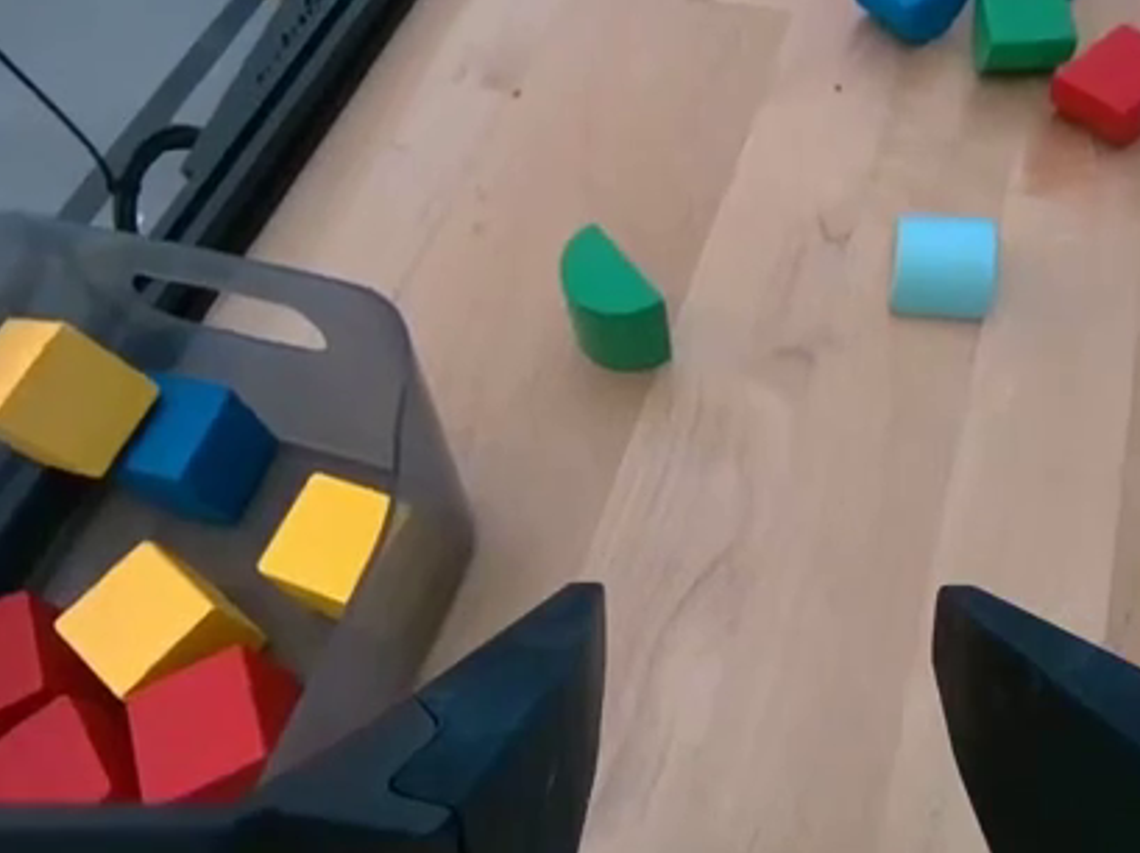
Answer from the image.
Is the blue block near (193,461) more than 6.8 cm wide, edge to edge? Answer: no
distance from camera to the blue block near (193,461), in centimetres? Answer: 24.6 cm
